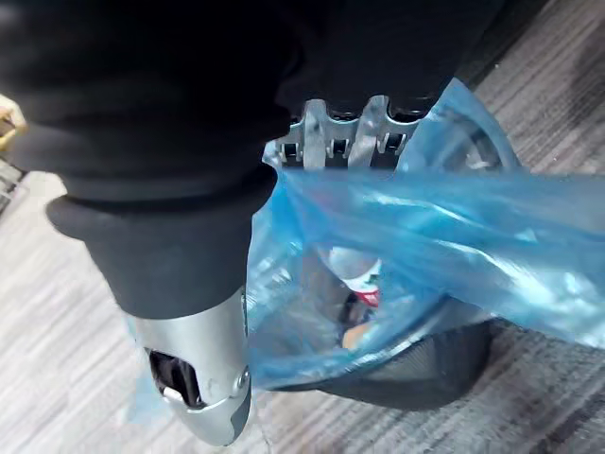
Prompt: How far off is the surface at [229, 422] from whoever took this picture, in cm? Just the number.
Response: 18.1

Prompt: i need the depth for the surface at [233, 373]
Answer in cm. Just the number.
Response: 16.7

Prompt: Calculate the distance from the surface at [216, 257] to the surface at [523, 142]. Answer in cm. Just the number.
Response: 55.7

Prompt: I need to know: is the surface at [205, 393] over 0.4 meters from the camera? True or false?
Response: False

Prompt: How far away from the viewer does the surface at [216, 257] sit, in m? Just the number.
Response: 0.120

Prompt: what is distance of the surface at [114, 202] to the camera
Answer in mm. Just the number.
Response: 93

